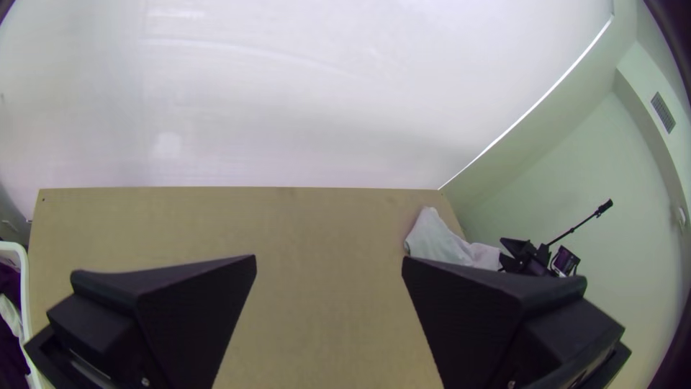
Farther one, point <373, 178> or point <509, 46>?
Point <373, 178>
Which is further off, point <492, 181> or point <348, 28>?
Point <492, 181>
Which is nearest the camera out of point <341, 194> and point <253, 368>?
Point <253, 368>
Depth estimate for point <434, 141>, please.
About 0.794 m
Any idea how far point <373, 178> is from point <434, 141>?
About 0.258 m
